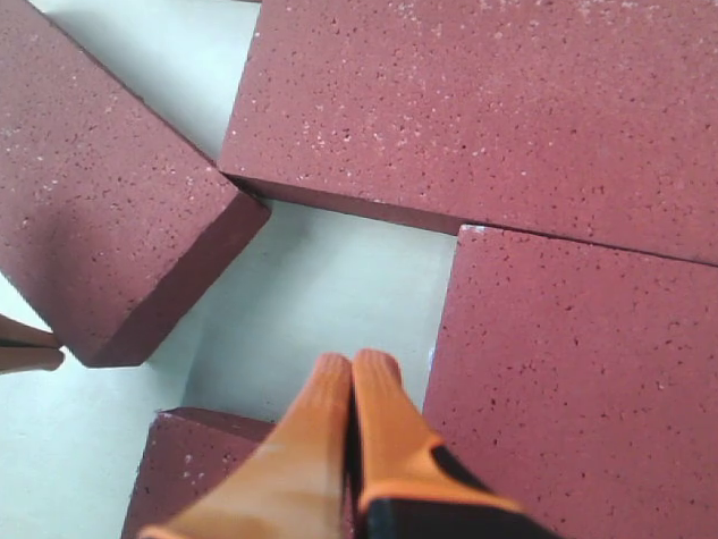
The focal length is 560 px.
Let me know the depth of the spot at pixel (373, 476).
74 millimetres.

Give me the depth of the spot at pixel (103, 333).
291 millimetres.

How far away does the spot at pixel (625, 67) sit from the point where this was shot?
247 millimetres.

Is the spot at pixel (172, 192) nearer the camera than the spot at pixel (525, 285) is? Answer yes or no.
No.

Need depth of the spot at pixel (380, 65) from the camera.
276 millimetres.

